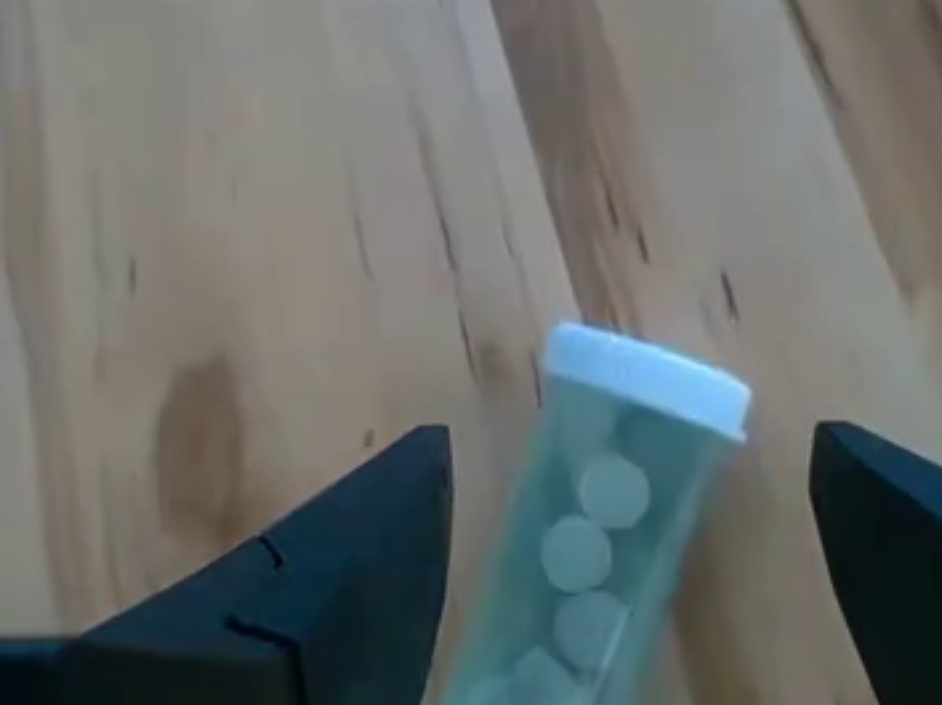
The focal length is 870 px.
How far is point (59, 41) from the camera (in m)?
0.16
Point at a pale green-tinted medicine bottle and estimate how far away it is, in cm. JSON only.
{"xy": [576, 637], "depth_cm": 11.2}
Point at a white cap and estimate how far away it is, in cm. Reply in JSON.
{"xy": [592, 357], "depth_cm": 10.4}
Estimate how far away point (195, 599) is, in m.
0.06
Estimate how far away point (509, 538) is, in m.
0.12
